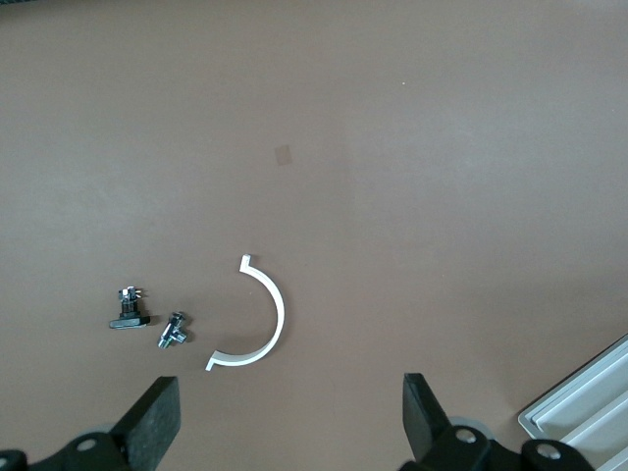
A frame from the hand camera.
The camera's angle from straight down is 4°.
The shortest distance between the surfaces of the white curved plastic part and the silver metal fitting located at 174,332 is 47 mm.
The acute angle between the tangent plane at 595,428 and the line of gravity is 32°.
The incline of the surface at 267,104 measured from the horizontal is 0°.
